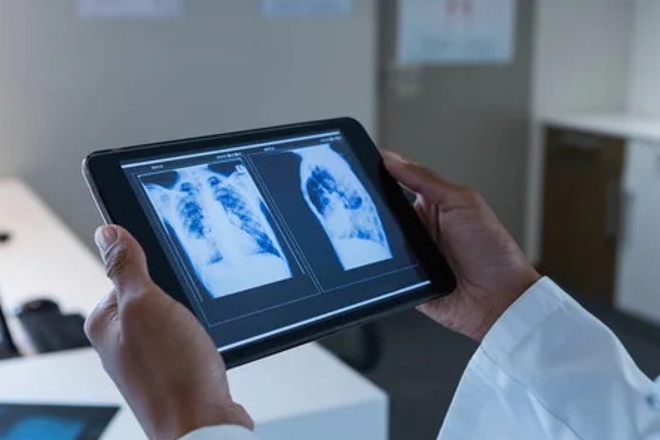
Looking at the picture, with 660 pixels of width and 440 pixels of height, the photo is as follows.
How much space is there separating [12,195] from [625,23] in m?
2.71

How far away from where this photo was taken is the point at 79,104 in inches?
127

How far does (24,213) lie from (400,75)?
1642mm

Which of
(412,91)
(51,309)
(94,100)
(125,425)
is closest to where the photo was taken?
(125,425)

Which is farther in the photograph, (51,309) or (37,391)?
(51,309)

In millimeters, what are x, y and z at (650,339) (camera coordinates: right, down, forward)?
(1194, 446, 3598)

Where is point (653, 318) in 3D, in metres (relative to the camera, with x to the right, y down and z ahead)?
(1.25, 0.38, 3.73)

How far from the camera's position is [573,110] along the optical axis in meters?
4.21

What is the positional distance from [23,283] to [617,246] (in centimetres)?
247

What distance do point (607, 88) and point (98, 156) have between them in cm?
372

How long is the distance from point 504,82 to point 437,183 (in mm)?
3037

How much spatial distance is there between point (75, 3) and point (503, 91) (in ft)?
5.86

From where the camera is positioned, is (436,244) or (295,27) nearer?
(436,244)

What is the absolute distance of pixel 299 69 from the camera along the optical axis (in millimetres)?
3513

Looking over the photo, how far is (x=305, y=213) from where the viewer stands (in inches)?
37.9

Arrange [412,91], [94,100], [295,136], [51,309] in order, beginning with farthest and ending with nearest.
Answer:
1. [412,91]
2. [94,100]
3. [51,309]
4. [295,136]

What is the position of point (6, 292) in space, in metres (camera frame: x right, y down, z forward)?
(-0.69, 0.15, 2.08)

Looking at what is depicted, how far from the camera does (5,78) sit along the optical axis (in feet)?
10.2

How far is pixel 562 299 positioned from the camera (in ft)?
3.38

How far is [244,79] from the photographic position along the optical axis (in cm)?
344

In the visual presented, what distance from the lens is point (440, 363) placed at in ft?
11.0

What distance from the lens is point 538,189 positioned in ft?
13.7

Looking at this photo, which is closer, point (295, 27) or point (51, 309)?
point (51, 309)
